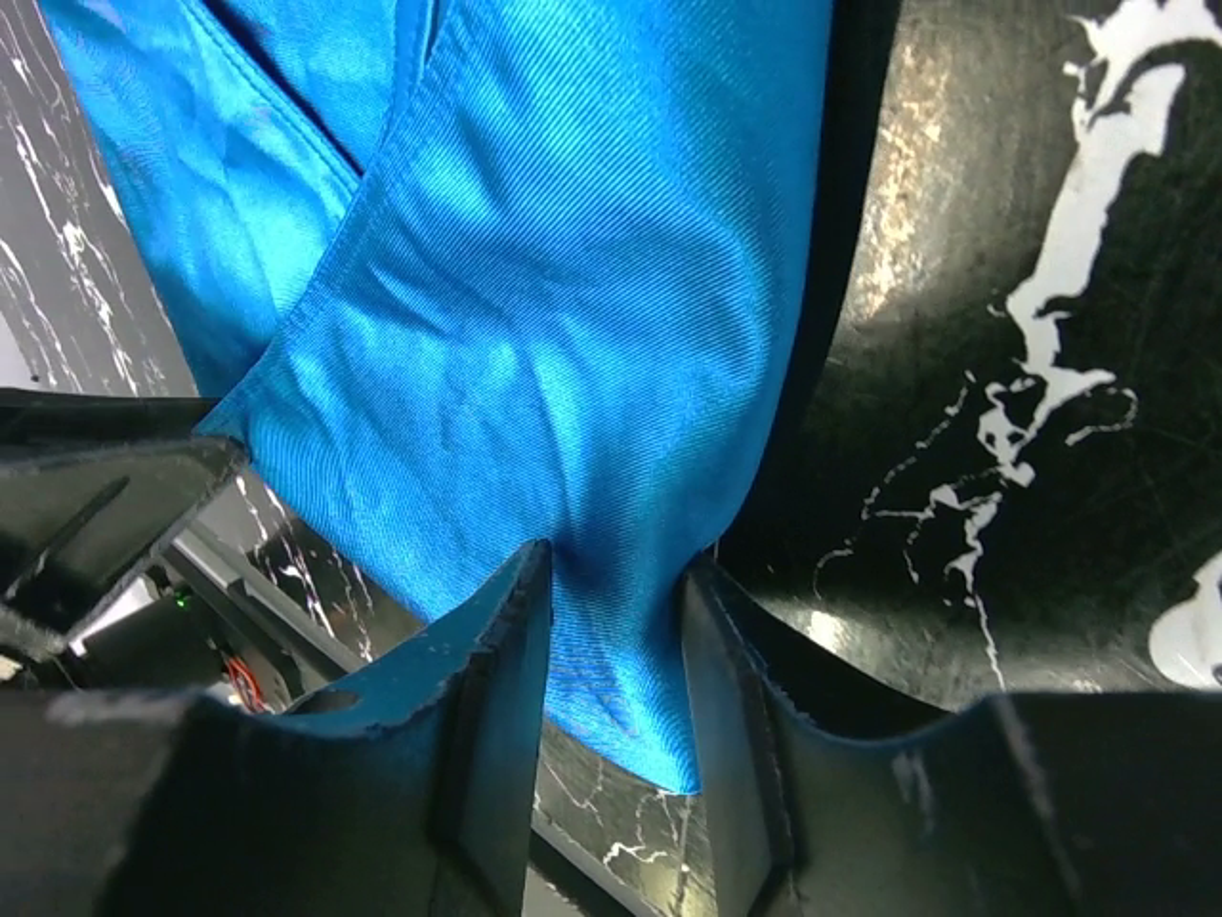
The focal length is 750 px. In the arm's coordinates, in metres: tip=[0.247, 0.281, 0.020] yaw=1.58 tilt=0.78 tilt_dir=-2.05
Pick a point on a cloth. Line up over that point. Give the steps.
Cloth: at (472, 249)
Where the gripper would land: (609, 564)
Gap right in the picture ≈ -0.030 m
Gap up in the picture ≈ 0.057 m
Picture right, in the arm's axes = (cos(yaw), sin(yaw)) = (cos(1.58), sin(1.58)) = (-0.009, 1.000)
Picture up, in the arm's axes = (-sin(yaw), cos(yaw)) = (-1.000, -0.009)
Move = gap right × picture right + gap up × picture up = -0.030 × (-0.009, 1.000) + 0.057 × (-1.000, -0.009) = (-0.057, -0.031) m
Target = tip + move = (0.247, 0.281) + (-0.057, -0.031) = (0.190, 0.250) m
Length of the move = √((-0.057)² + (-0.031)²) = 0.065 m
Already lined up (within 0.02 m)? 0.065 ≥ 0.02, so no
